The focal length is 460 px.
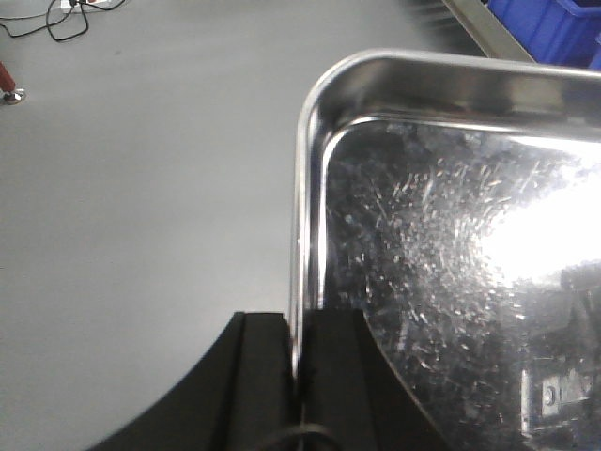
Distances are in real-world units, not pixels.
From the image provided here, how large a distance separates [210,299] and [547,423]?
3.735ft

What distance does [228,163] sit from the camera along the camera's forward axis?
1.591 meters

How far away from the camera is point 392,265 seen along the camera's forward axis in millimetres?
145

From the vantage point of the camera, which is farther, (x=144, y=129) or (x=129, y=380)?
(x=144, y=129)

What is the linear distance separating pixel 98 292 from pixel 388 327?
1285 millimetres

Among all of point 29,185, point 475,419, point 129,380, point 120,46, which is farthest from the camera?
point 120,46

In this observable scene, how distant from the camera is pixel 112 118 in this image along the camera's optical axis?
1.776m

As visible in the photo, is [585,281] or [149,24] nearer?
[585,281]

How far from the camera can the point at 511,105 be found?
0.611ft

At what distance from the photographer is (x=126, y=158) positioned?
1626 mm

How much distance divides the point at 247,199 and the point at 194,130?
402 millimetres

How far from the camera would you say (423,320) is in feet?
0.465

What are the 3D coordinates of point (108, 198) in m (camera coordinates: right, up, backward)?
(-0.587, 0.017, -1.507)

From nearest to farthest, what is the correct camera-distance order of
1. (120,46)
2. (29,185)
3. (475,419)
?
(475,419) < (29,185) < (120,46)

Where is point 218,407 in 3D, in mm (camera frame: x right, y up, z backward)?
(-12, -36, -82)

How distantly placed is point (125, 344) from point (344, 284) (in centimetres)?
117.9

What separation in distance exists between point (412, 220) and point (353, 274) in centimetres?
2.8

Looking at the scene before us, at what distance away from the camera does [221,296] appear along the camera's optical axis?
124.6 centimetres

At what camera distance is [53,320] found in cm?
125.5

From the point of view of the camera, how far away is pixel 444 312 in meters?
0.144

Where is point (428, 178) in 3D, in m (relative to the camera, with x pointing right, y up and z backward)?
(0.047, 0.009, -0.155)

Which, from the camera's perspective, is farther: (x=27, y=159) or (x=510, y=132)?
(x=27, y=159)

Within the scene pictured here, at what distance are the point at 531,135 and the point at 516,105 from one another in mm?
17
